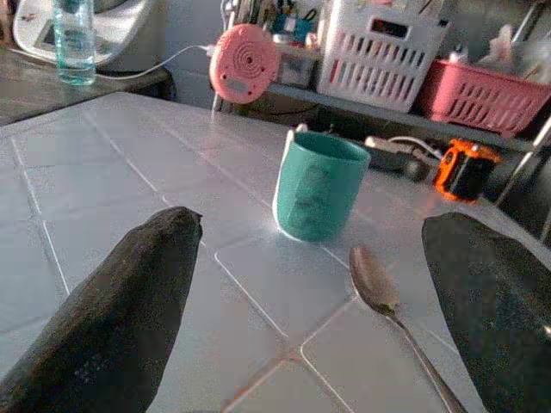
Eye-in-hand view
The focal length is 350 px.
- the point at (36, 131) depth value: 44.9 centimeters.
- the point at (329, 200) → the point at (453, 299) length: 21.9 centimeters.
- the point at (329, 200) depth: 30.3 centimeters.
